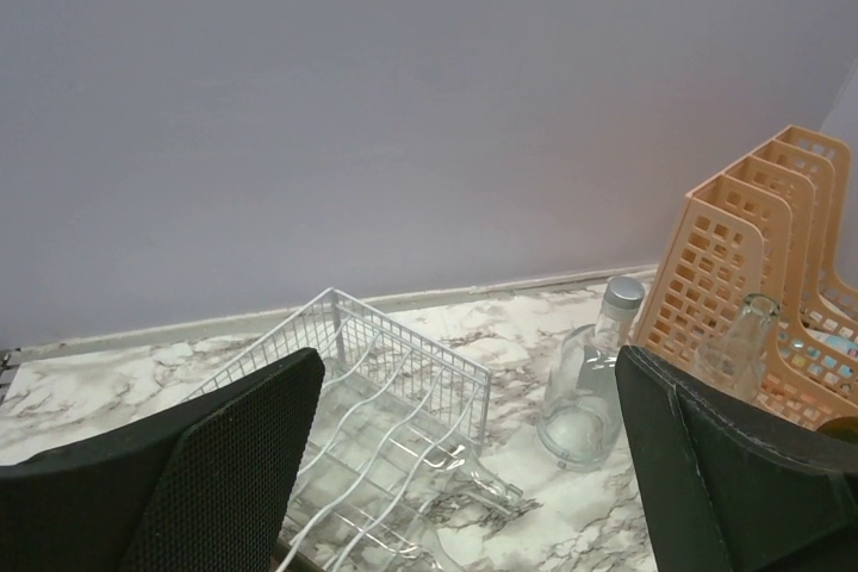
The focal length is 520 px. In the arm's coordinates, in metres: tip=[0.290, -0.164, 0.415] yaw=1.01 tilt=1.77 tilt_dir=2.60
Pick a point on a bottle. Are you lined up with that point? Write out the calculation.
Bottle: at (582, 408)
Spot straight below the gripper: below the picture
Error right in the picture ≈ 0.132 m
Error up in the picture ≈ 0.227 m
Picture right, in the arm's axes = (cos(yaw), sin(yaw)) = (cos(1.01), sin(1.01)) = (0.532, 0.847)
Picture up, in the arm's axes = (-sin(yaw), cos(yaw)) = (-0.847, 0.532)
Move = error right × picture right + error up × picture up = 0.132 × (0.532, 0.847) + 0.227 × (-0.847, 0.532) = (-0.122, 0.233) m
New position = tip + move = (0.290, -0.164) + (-0.122, 0.233) = (0.168, 0.069) m
Length of the move = √((-0.122)² + 0.233²) = 0.263 m
Lined up (within 0.02 m)? 0.263 ≥ 0.02, so no
